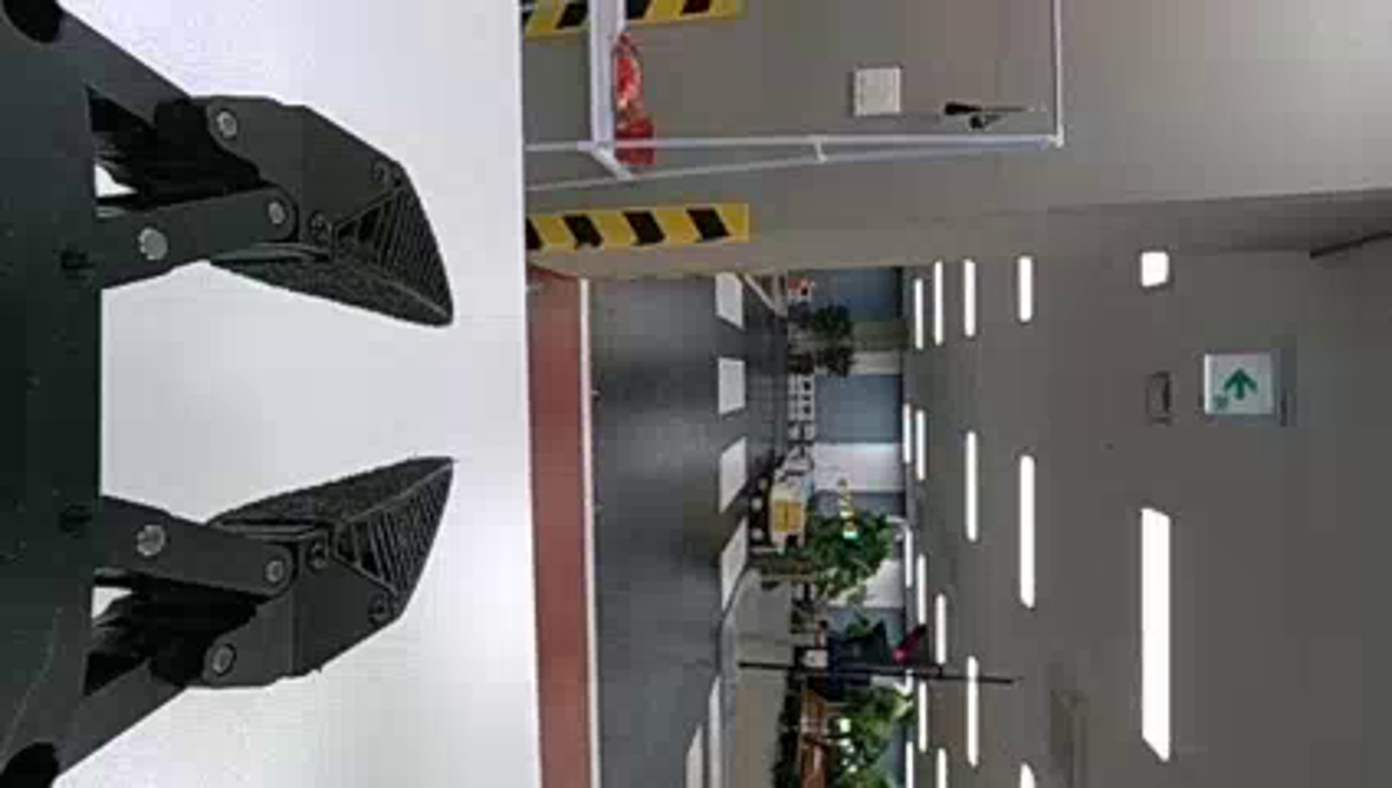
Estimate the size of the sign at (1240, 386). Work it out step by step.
True size ≈ 21.8 cm
Edges: (1240, 356), (1240, 415)
Size in the image = 415 − 356 = 59 px
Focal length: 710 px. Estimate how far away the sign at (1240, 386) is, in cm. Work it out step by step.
Distance from the camera = focal length × true size / size in the image = 710 × 21.8 / 59 = 262.3 cm
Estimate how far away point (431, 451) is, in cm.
40.5
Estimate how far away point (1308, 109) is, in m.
1.727
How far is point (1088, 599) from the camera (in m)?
4.662
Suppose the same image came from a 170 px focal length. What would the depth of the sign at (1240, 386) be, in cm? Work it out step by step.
Distance from the camera = focal length × true size / size in the image = 170 × 21.8 / 59 = 62.8 cm
